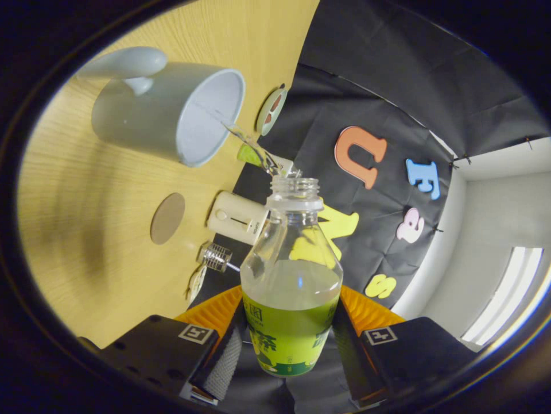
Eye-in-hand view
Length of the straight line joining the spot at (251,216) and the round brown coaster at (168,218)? 26 cm
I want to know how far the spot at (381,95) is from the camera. 70 cm
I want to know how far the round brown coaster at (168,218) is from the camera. 30 cm
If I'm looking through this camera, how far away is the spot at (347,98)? 73 cm
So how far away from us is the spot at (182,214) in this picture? 35 cm
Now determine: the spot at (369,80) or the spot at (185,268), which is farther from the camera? The spot at (369,80)
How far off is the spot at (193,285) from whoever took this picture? 56 cm
